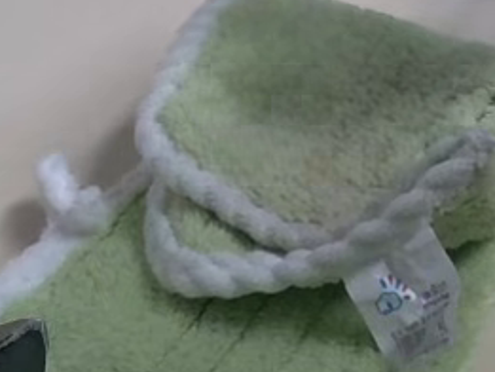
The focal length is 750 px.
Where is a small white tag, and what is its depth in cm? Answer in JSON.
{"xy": [406, 295], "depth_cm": 17.8}
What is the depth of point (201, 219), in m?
0.199
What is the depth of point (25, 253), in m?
0.207
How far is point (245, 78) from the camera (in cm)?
22.5
